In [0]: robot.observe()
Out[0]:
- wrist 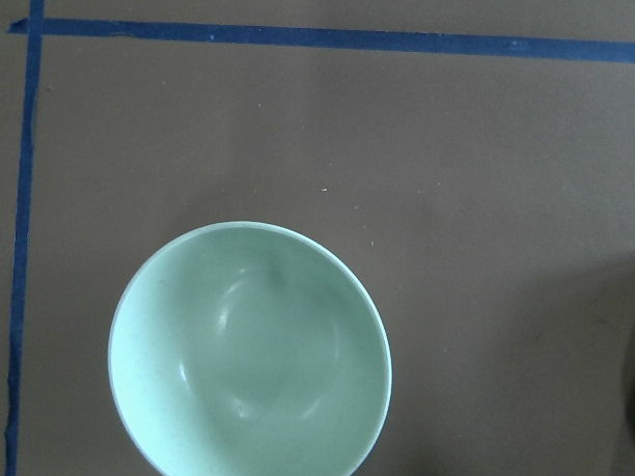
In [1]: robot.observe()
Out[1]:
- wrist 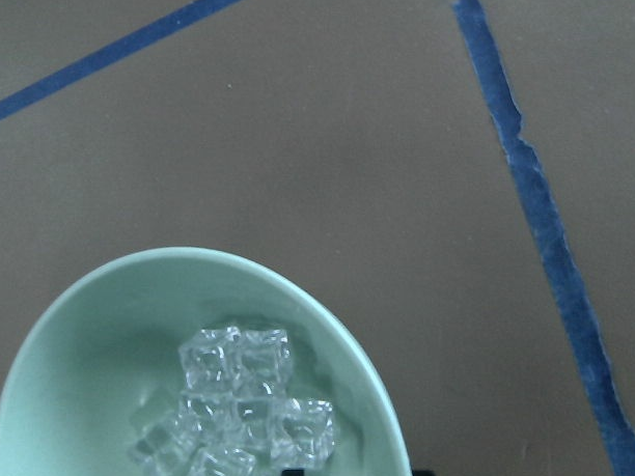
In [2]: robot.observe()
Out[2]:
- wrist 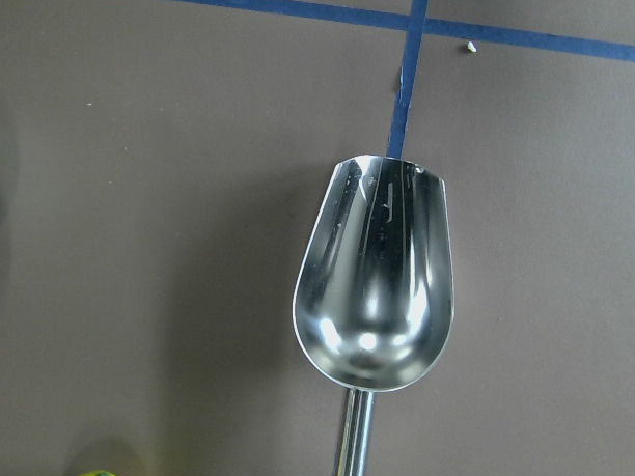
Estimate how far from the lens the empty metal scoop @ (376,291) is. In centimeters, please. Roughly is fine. 30 centimeters
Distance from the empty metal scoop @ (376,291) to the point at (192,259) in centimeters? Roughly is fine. 13 centimeters
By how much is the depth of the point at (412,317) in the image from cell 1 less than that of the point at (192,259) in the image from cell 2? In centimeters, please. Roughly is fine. 16 centimeters
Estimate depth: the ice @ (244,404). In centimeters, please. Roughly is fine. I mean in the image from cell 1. 18 centimeters
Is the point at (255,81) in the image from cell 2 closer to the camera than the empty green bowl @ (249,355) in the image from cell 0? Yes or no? No
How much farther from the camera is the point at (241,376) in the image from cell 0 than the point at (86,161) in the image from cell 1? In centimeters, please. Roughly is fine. 4 centimeters
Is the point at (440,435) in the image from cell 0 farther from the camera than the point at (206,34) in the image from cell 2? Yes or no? No
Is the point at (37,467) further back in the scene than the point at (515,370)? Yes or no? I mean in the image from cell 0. Yes
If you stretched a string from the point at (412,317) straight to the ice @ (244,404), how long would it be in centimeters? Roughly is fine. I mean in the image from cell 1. 7 centimeters
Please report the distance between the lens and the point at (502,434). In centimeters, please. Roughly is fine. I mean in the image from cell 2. 33 centimeters
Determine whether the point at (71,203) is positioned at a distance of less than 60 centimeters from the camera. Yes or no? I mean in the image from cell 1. Yes
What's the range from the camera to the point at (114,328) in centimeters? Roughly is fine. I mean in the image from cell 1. 17 centimeters
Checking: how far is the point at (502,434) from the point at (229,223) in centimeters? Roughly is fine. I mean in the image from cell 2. 24 centimeters
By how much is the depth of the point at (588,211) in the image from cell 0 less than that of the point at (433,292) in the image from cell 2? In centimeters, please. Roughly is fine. 6 centimeters
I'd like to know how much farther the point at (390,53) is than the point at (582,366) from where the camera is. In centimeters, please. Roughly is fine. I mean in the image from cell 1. 3 centimeters
